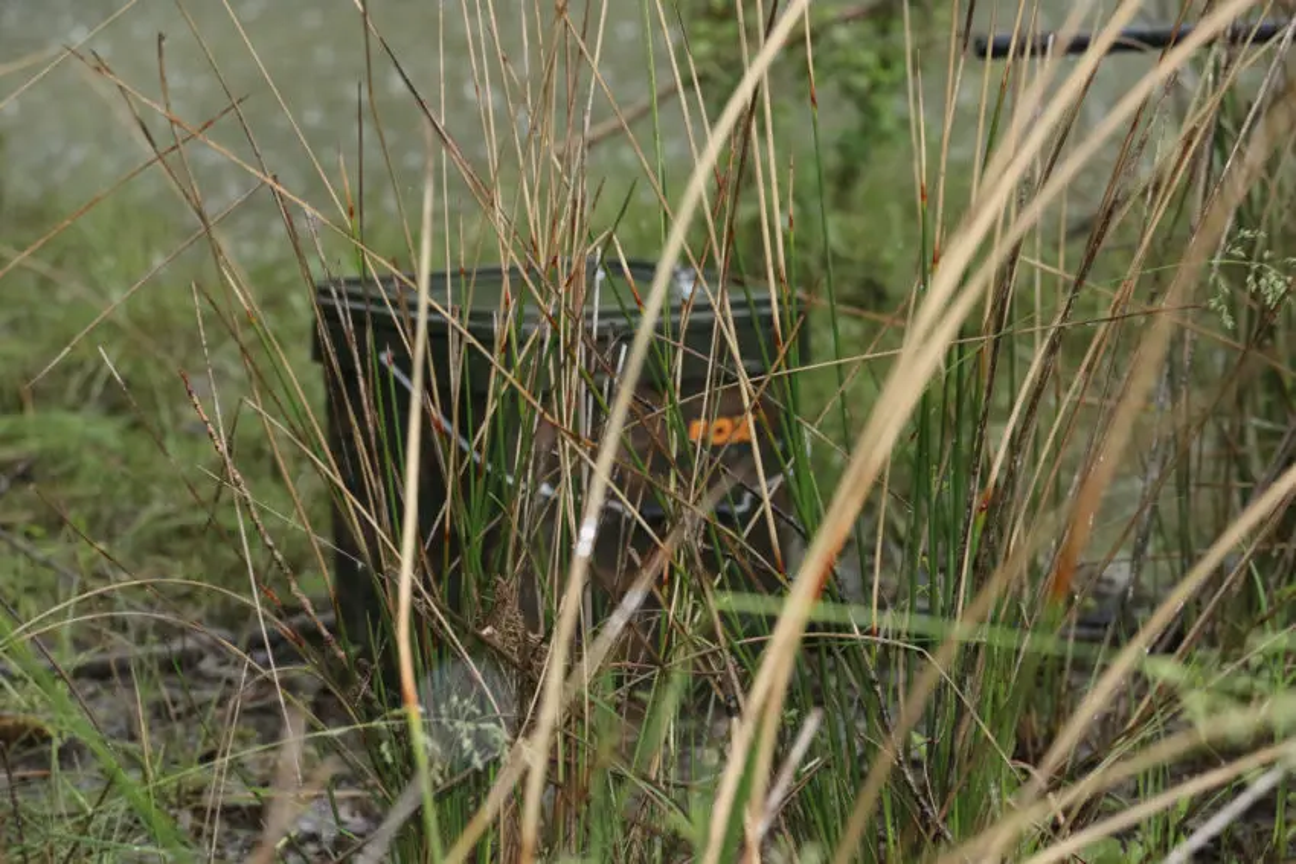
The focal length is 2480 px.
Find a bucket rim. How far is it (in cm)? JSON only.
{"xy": [603, 314], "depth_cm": 172.8}
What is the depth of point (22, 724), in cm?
176.7
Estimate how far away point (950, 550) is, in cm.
126.6
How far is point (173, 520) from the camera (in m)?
2.27
